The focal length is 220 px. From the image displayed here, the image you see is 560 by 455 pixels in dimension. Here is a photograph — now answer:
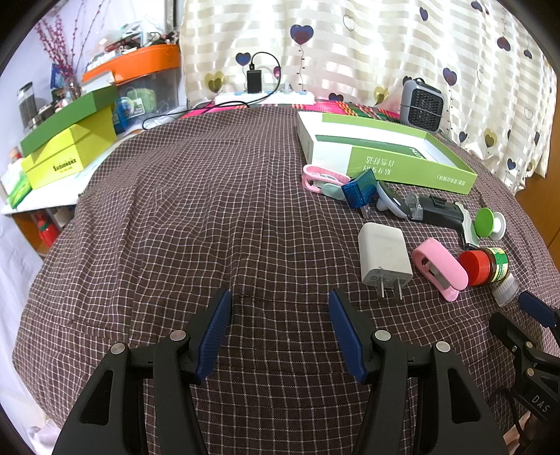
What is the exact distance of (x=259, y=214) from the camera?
169 millimetres

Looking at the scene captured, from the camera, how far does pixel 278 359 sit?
9.8cm

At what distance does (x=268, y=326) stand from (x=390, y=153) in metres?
0.194

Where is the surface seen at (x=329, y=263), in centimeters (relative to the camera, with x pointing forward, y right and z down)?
(13.8, 3.3, 1.7)

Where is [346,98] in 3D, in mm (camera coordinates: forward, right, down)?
(528, 204, -419)

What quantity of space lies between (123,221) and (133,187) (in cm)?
5.3

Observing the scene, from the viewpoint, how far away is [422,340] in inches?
3.87

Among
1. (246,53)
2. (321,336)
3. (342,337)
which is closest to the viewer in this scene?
(342,337)

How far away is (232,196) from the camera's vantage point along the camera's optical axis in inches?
7.26

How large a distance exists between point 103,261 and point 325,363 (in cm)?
18.2

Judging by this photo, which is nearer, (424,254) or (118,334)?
(118,334)

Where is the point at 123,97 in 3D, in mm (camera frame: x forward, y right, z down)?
(358, -406, -366)

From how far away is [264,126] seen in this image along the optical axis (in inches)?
12.62

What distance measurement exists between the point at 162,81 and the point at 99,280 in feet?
1.767

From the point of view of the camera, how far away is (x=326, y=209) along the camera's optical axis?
0.179 m

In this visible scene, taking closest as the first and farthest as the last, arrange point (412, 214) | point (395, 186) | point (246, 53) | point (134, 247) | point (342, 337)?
point (342, 337), point (134, 247), point (412, 214), point (395, 186), point (246, 53)

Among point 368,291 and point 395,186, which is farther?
point 395,186

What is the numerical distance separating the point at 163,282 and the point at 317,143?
0.560ft

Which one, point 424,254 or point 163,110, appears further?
point 163,110

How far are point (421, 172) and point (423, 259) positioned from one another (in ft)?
0.406

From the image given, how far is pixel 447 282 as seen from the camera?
0.114 metres

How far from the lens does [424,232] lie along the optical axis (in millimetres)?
163

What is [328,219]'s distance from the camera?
169 millimetres
